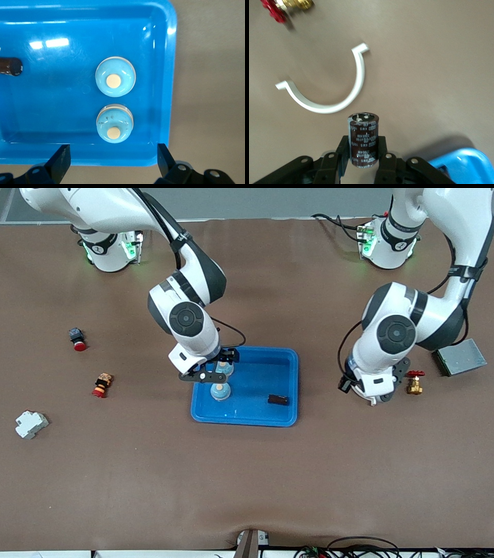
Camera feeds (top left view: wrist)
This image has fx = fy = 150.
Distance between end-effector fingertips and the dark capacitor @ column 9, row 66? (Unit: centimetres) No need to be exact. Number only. 20
